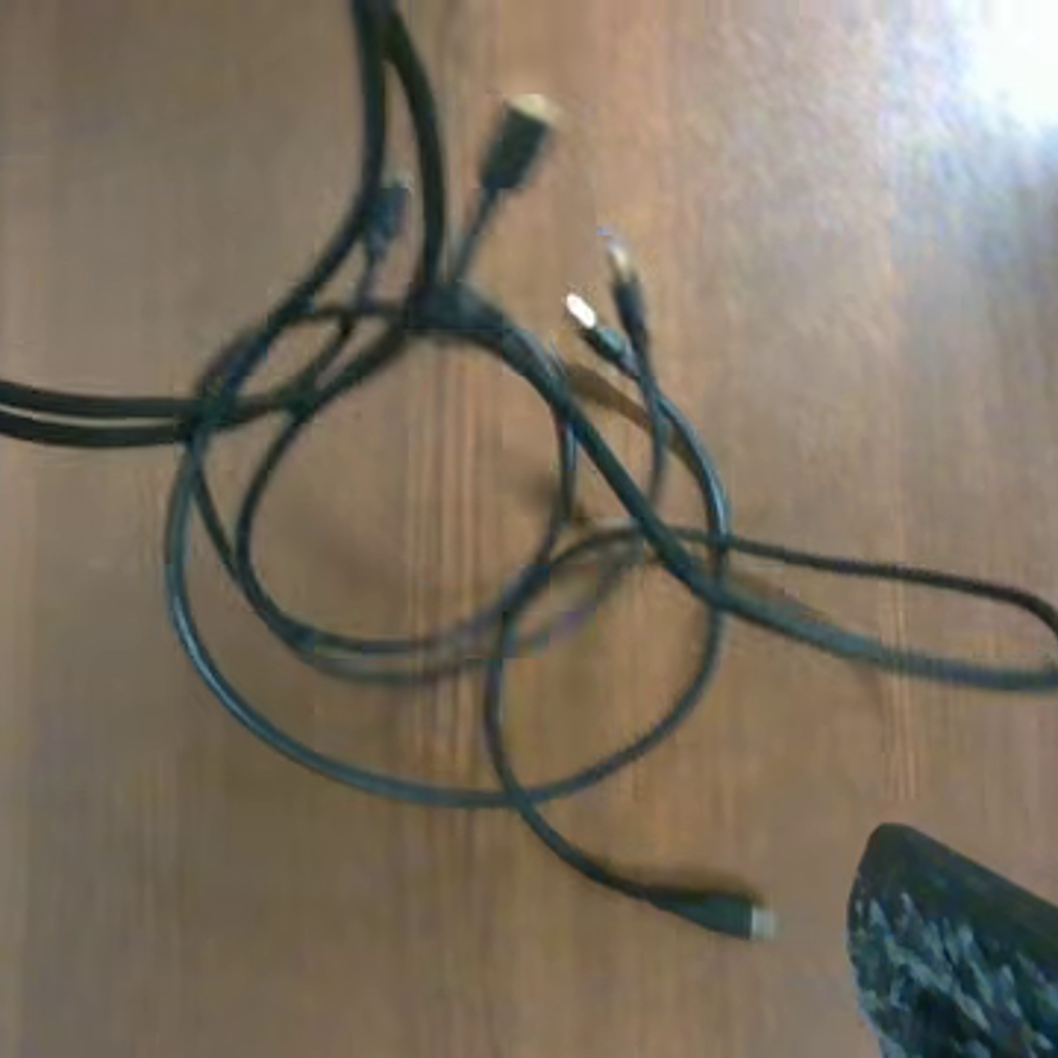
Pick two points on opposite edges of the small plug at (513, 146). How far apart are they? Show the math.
Physical size ~ 5.1 cm
Opposite edges: (491, 192), (540, 94)
Size in pixels = sqrt((540 - 491)**2 + (192 - 94)**2) = 110 px
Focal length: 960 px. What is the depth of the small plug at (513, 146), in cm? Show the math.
Distance = focal length * physical size / size in pixels = 960 * 5.1 / 110 = 44.5 cm
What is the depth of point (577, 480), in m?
0.425
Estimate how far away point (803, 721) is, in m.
0.375
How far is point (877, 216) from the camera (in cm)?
38.7
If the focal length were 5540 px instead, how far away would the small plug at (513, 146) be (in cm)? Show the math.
Distance = focal length * physical size / size in pixels = 5540 * 5.1 / 110 = 256.9 cm
